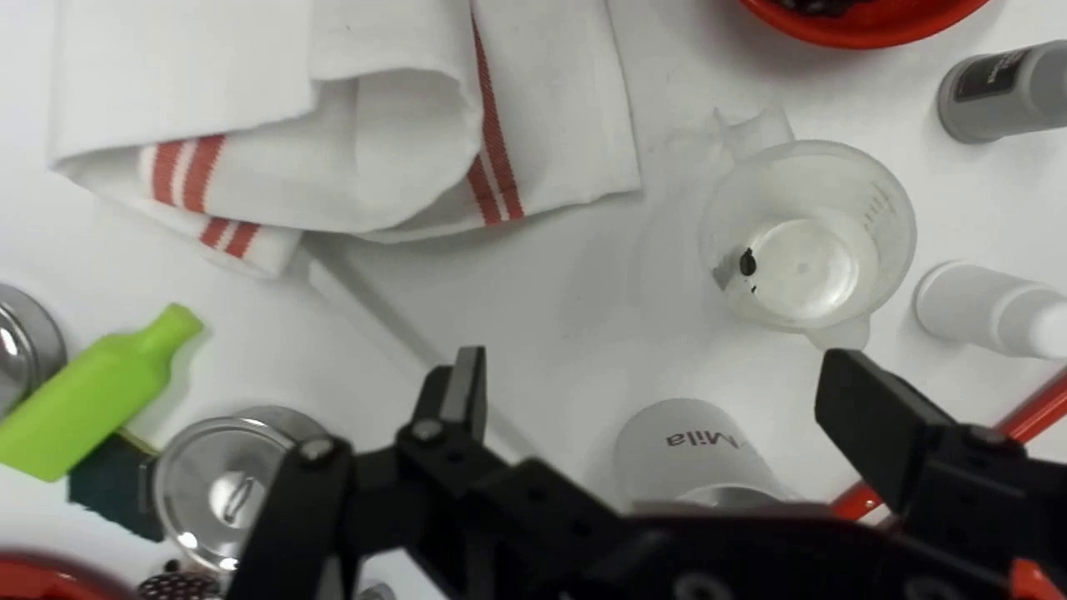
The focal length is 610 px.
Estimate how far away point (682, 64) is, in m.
0.325
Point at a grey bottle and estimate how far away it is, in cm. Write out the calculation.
Position in the image: (1002, 97)
Edge pixels: (998, 54), (1014, 134)
Size in pixels = √((1014 - 998)² + (134 - 54)²) = 82 px
Real size ≈ 3.9 cm
Depth = focal length · real size / size in pixels = 610 · 3.9 / 82 = 29.0 cm
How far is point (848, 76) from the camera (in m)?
0.324
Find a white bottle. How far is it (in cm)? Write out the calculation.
Position in the image: (987, 309)
Edge pixels: (985, 347), (1005, 274)
Size in pixels = √((1005 - 985)² + (347 - 274)²) = 76 px
Real size ≈ 3.8 cm
Depth = focal length · real size / size in pixels = 610 · 3.8 / 76 = 30.5 cm
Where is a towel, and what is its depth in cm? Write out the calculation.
Position in the image: (398, 119)
Edge pixels: (50, 138), (632, 138)
Size in pixels = 632 - 50 = 582 px
Real size ≈ 27.7 cm
Depth = focal length · real size / size in pixels = 610 · 27.7 / 582 = 29.0 cm
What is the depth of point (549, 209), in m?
0.333
